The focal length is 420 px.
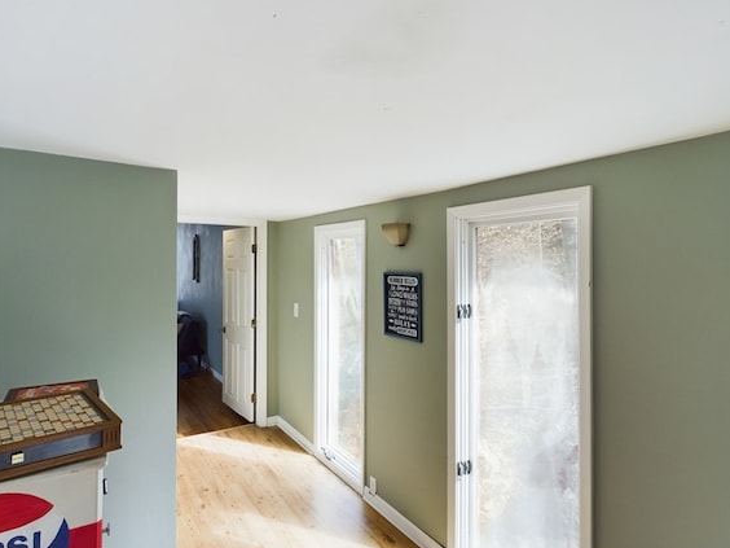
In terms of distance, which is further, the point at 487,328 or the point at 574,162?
the point at 487,328

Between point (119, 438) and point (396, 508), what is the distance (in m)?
2.40

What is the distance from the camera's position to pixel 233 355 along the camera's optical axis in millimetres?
4922

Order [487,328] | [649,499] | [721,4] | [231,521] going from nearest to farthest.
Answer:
1. [721,4]
2. [649,499]
3. [487,328]
4. [231,521]

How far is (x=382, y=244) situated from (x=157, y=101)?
203cm

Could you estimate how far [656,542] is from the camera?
1.59 m

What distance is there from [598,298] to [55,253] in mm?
2367

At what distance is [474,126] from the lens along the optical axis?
137 cm

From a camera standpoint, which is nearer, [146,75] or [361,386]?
[146,75]

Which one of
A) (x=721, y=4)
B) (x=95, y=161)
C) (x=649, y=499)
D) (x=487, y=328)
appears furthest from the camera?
(x=487, y=328)

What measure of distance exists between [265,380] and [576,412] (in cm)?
327

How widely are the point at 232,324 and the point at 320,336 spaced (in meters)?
1.59

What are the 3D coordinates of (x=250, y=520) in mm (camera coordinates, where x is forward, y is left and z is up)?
(2904, 779, -1671)

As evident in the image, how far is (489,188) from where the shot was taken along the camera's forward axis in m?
2.24

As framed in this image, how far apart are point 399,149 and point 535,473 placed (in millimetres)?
1744

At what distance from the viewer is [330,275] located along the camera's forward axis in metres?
3.75

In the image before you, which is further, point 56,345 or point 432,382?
point 432,382

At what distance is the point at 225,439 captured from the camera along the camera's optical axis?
13.6ft

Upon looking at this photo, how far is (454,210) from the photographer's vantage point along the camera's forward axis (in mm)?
2427

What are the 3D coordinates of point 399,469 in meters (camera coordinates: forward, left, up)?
(2.91, -0.23, -1.33)

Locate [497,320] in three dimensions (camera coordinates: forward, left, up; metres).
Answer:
(2.32, -0.73, -0.25)

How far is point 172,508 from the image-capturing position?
2.15m

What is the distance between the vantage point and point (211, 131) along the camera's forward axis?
4.78 feet
